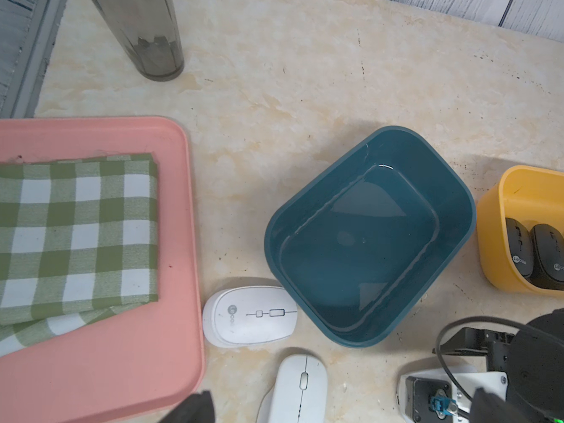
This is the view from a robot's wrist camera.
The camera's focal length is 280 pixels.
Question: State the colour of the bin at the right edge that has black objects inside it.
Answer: The bin at the right edge is yellow.

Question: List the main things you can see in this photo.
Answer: There is a pink tray with a folded green and white checked cloth, an empty teal bin, a yellow bin holding black objects, two white computer mice, a translucent grey cup and some mechanical equipment.

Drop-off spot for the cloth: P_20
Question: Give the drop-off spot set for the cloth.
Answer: The drop-off spot for the cloth is P_20.

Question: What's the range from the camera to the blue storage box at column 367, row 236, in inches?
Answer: Approximately 13.9 inches.

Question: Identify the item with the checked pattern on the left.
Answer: It is a folded cloth.

